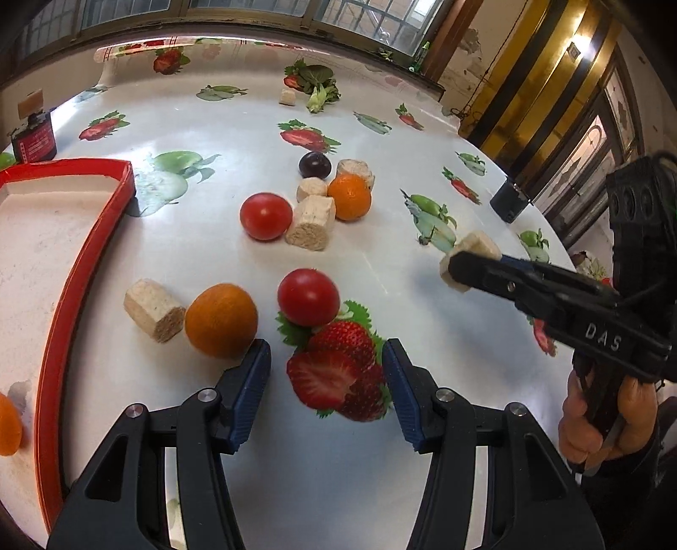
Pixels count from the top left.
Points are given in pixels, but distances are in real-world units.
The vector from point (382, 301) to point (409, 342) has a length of 33 mm.
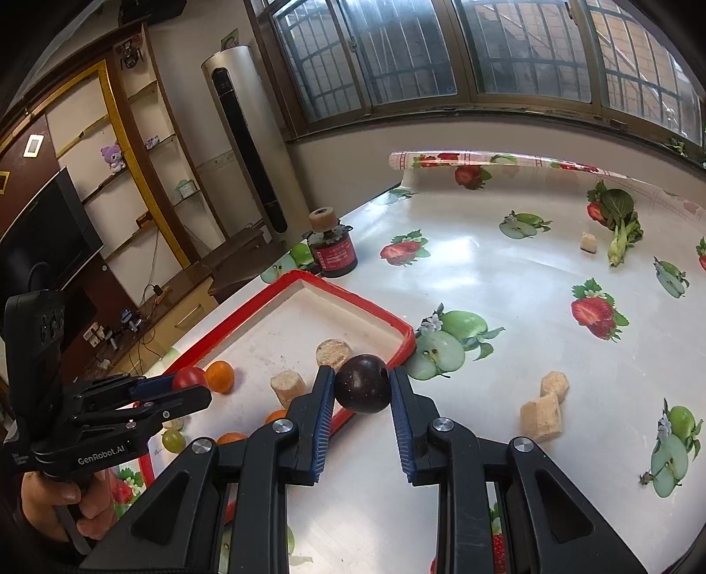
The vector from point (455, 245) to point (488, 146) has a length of 1000 mm.
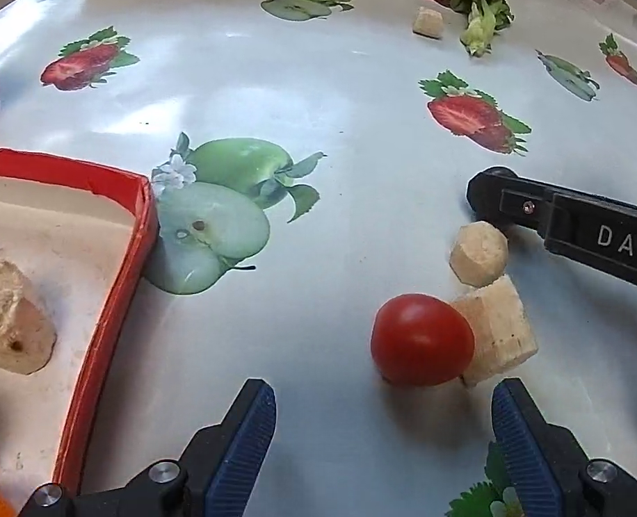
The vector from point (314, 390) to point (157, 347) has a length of 57 mm.
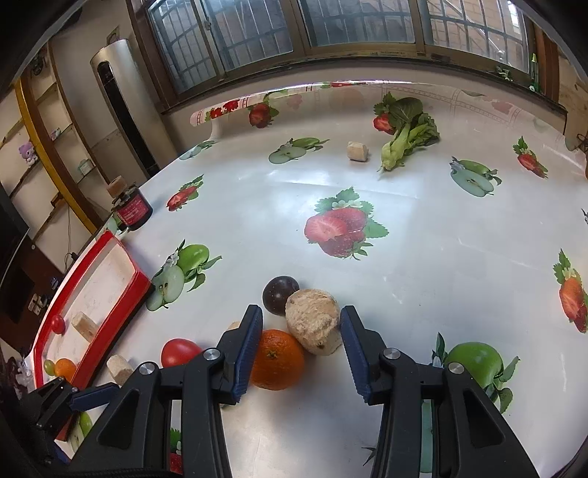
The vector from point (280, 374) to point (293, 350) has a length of 15 mm.
